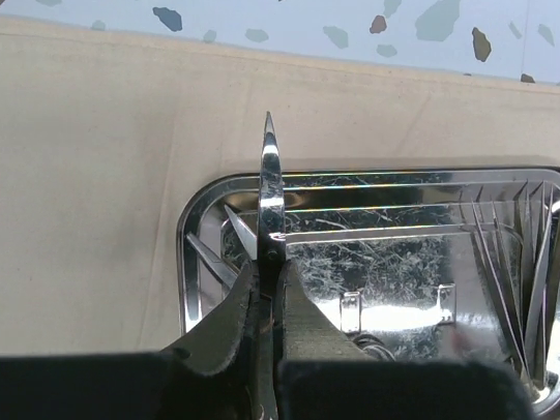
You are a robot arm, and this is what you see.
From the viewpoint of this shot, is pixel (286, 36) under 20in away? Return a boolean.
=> true
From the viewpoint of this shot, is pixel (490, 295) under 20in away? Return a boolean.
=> true
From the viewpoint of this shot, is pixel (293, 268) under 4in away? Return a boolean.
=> false
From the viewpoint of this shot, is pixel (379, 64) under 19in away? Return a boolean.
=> true
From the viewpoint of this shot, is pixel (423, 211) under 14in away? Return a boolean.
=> true
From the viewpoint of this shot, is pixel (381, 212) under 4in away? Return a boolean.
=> false
